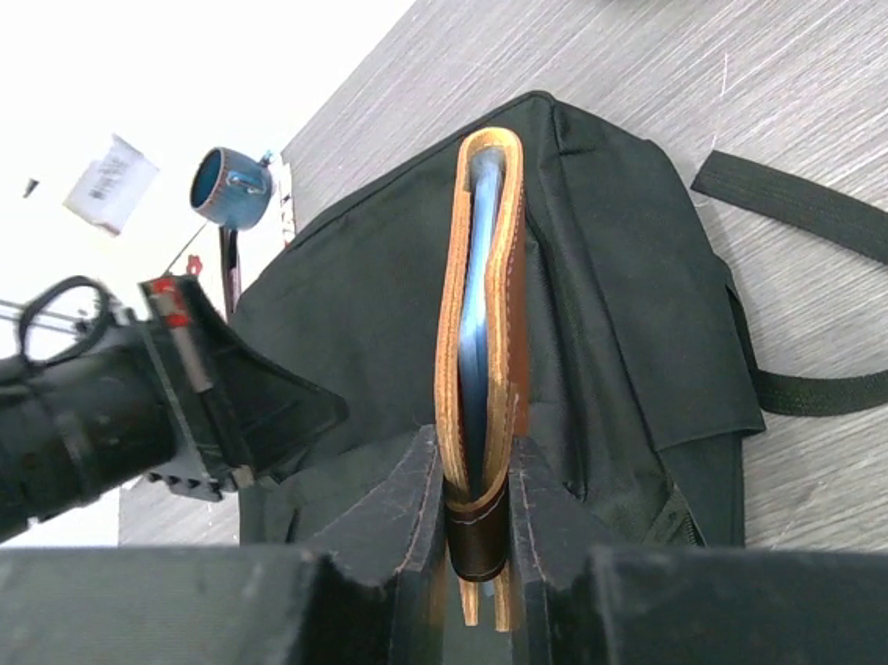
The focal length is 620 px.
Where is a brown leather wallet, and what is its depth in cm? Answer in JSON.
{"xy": [476, 520], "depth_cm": 11.7}
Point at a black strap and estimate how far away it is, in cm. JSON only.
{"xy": [750, 186], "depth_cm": 33.0}
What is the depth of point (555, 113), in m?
0.321
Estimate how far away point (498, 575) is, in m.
0.123
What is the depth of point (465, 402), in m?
0.117
